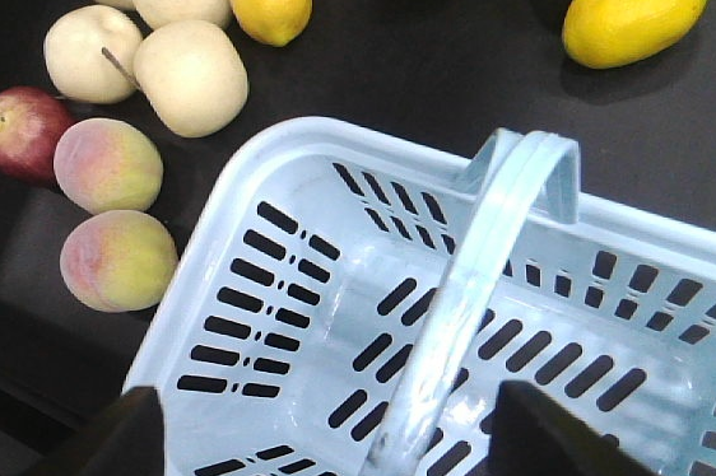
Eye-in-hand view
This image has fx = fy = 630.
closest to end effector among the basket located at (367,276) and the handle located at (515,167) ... the handle
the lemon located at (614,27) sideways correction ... 17 cm to the right
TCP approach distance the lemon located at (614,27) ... 29 cm
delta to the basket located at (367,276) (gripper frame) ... 3 cm to the right, then 9 cm down, then 30 cm forward
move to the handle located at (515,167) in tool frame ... 5 cm to the right, then 4 cm up, then 7 cm forward
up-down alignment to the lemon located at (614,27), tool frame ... 7 cm up
